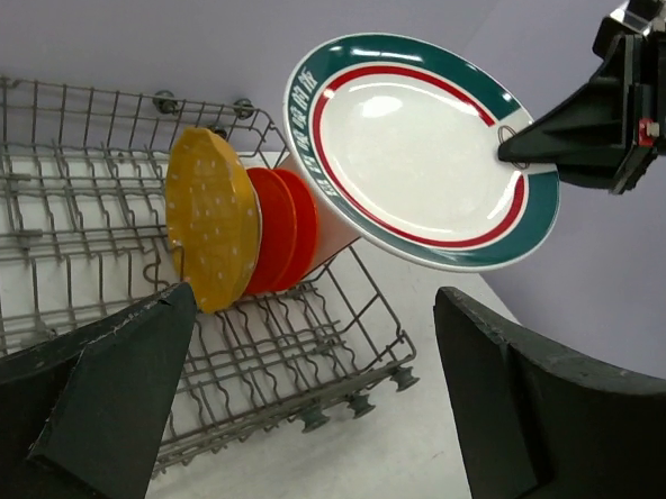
How much distance separates the camera from the green-rimmed plate near (414, 159)?
Close to 31.4 cm.

Find the distance between the yellow plate near (212, 220) and the camera.
It's 46.5 cm away.

Is the rack near (66, 197) out past 20 cm from the camera? (yes/no)
Yes

Straight-line distance, the green-rimmed plate near (414, 159) to the yellow plate near (212, 220)?
Somewhere around 24.2 cm.

Next: depth of the point at (160, 264) minus depth of the point at (218, 238).
6.9 cm farther.

